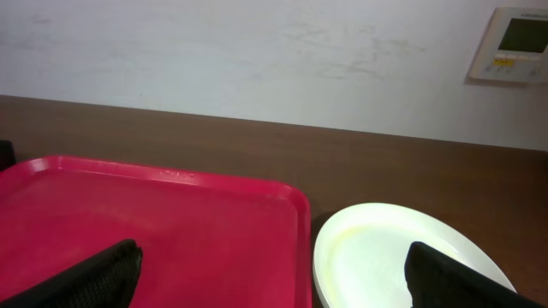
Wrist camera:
The tray at pixel (217,227) is how far from the camera (mm)? Roughly is fine. -> 334 mm.
In gripper-forward terms, how far away is the white plate at pixel (368,234) from the tips (mm)? Roughly is fine. -> 187 mm more.
Left of the end effector or right of it, where's the white plate at pixel (368,234)? -> Right!
What left-right shift would put the TCP in line with the tray at pixel (217,227) (mm)? Roughly is fine. -> That's 66 mm to the left.
